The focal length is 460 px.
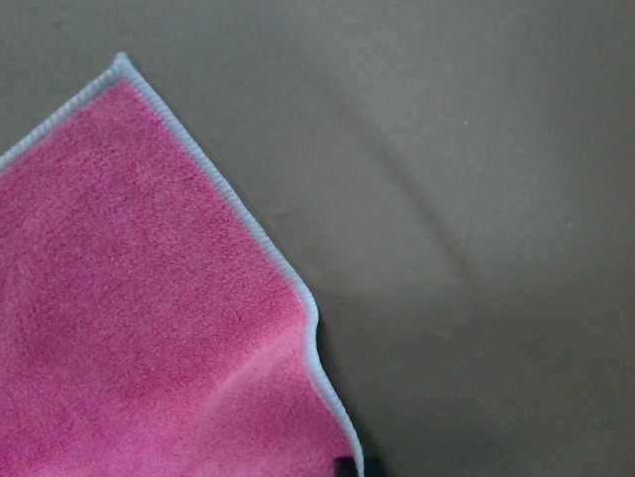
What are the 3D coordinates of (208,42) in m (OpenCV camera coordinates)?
(-0.047, -0.085, 0.199)

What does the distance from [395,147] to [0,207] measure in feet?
0.594

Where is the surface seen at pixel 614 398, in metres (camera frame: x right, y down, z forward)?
(0.145, 0.078, 0.225)

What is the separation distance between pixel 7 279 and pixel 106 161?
0.245 feet

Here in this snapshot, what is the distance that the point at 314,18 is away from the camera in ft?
0.645

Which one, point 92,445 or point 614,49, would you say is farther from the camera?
point 92,445

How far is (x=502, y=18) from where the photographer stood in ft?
0.640

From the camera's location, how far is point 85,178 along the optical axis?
0.207 meters

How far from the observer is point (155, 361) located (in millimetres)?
222

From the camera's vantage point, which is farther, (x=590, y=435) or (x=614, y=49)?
(x=590, y=435)

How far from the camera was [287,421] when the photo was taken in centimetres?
20.6

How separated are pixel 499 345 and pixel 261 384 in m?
0.114

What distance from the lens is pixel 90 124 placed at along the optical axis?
0.667 ft

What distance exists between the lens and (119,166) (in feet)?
0.679

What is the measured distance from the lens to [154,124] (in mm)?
204

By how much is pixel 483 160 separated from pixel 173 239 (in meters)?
0.145

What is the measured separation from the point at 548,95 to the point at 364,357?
14.5 cm

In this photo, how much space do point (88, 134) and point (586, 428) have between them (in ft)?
0.902

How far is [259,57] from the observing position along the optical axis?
20.0 centimetres

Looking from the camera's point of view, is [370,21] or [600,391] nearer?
[370,21]

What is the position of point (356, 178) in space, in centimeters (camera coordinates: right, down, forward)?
(1.8, -2.7, 20.8)
